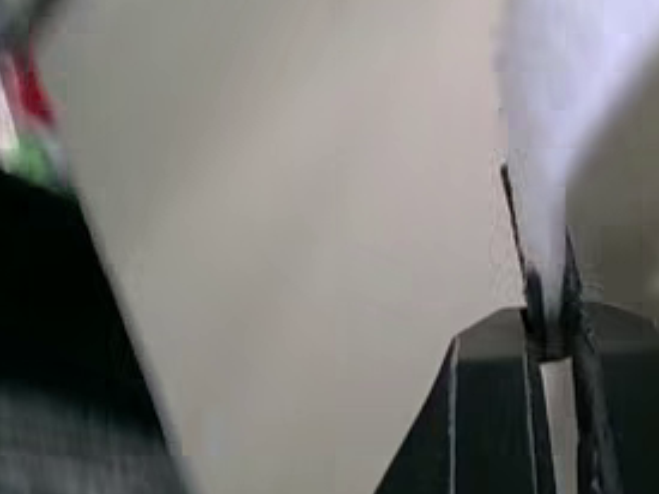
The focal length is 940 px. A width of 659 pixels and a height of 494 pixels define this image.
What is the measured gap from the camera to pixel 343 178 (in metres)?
0.15

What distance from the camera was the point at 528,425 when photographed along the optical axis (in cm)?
7.2

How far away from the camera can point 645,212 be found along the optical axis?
0.11 metres

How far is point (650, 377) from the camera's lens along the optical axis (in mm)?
75

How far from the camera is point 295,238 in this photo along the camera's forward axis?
15.2 centimetres

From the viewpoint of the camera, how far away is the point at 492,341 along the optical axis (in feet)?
0.28

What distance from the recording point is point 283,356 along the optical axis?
0.14m
